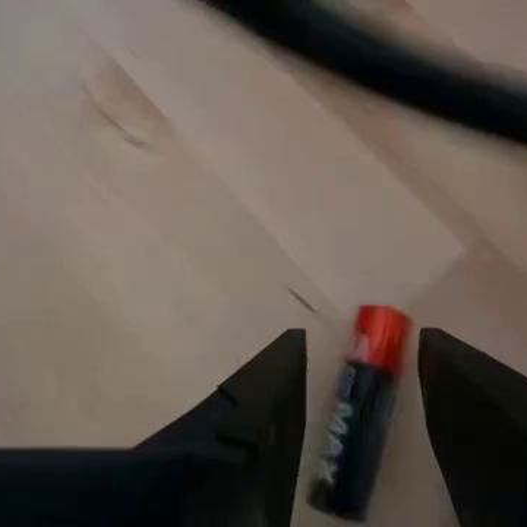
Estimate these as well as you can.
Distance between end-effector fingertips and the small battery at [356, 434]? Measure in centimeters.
~1.9 cm.
